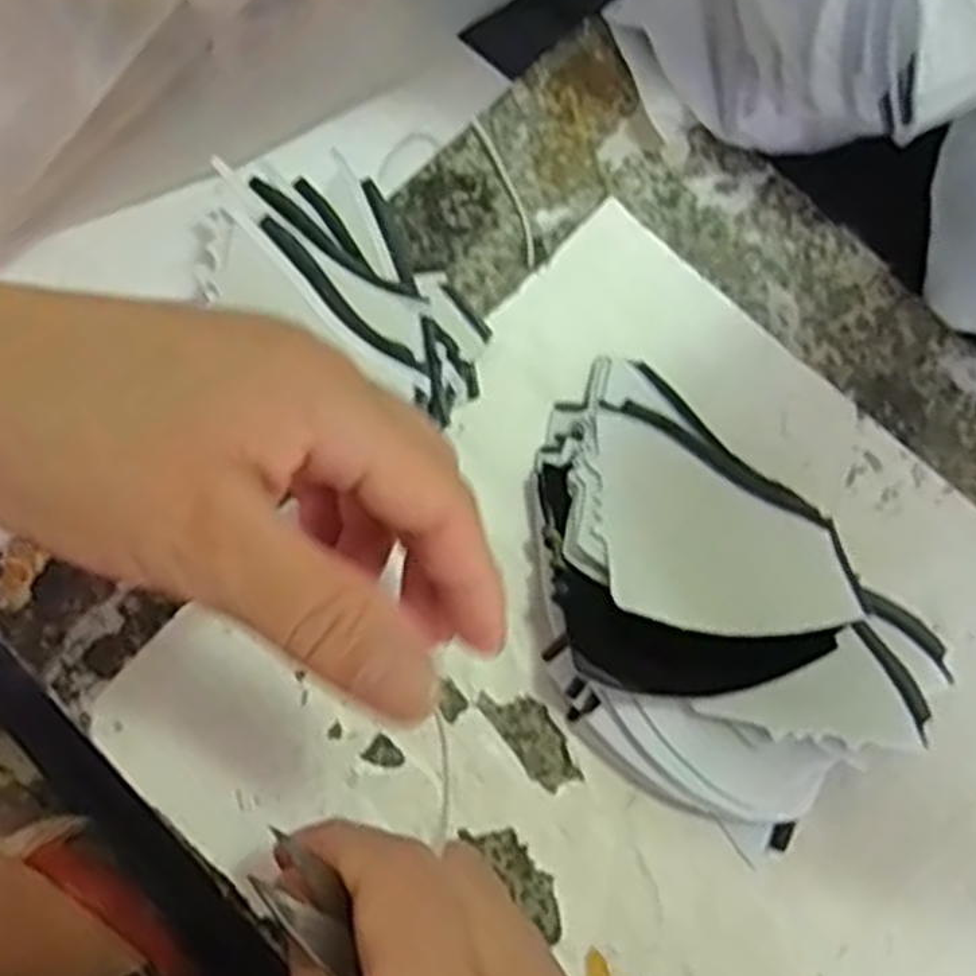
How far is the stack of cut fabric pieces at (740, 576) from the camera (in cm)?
30.6
